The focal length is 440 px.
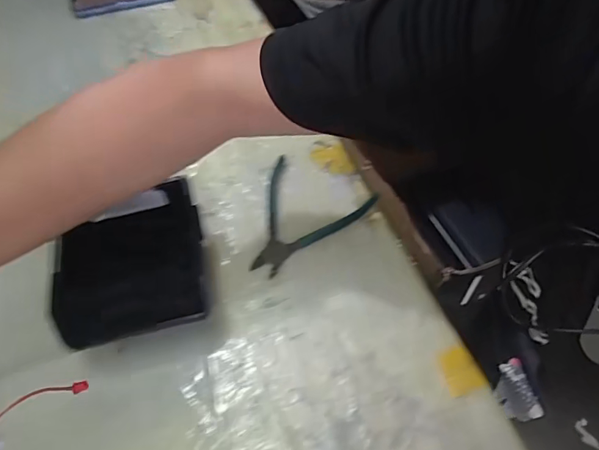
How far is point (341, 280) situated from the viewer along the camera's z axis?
1.373ft

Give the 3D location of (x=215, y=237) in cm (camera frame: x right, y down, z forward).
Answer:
(-8.4, 1.3, 44.8)

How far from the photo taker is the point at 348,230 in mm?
444

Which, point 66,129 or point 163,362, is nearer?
point 66,129

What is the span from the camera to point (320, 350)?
1.243 ft

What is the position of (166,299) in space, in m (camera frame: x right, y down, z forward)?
(-0.106, 0.059, 0.353)

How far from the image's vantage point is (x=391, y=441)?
33.9 centimetres

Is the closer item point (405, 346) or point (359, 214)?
point (405, 346)

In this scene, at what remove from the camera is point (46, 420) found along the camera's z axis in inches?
13.58

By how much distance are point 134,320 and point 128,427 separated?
0.276ft

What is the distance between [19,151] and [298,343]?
9.90 inches

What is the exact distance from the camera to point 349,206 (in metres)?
0.469

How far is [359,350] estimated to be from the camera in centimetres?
37.9

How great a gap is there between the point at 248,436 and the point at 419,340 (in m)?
0.161

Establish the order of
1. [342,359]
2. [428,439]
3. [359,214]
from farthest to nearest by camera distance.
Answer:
1. [359,214]
2. [342,359]
3. [428,439]

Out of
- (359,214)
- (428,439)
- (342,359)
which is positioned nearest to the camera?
(428,439)

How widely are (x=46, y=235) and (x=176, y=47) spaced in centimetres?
43.3

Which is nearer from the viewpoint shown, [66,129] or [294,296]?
[66,129]

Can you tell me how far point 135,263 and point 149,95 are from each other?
14.2cm

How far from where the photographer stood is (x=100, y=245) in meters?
0.367

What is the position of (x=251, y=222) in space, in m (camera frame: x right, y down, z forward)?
(-0.049, -0.003, 0.458)

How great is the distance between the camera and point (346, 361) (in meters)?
0.372

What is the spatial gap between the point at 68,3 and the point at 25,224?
1.746ft
